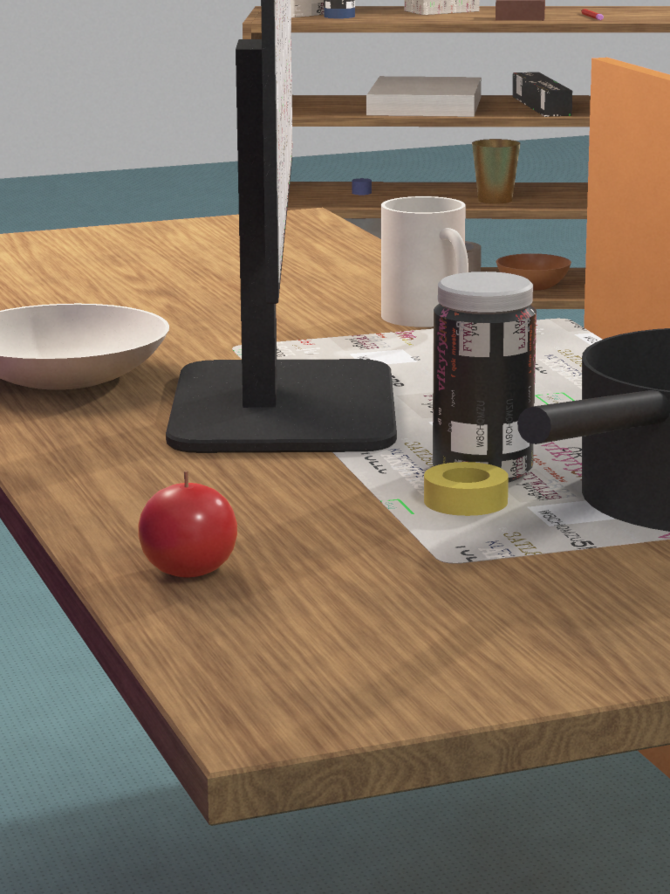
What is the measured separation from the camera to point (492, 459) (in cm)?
152.3

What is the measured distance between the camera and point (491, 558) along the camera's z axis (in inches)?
55.03

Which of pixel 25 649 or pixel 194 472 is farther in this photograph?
pixel 25 649

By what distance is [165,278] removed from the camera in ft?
6.98

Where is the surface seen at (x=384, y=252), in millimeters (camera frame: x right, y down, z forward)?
(43, -171, 1949)

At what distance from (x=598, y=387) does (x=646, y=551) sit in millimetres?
118

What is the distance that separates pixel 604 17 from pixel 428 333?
161.5 centimetres

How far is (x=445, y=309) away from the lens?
151.2 centimetres

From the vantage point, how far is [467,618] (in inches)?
51.34

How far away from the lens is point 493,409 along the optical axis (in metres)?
1.51

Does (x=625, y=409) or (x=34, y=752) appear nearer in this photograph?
(x=625, y=409)

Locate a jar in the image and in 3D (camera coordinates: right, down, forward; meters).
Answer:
(483, 370), at (0.101, -0.052, 1.503)

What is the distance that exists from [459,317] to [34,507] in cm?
31.5

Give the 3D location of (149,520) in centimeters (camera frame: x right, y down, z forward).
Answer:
(-11.3, 4.5, 135.0)

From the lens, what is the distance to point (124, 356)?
173.5 cm

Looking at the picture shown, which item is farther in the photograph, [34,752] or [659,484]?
[34,752]

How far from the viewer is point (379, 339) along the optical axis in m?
1.91

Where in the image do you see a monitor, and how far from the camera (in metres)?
(296, 388), 1.730 metres

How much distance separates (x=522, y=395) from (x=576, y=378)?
27.7 cm
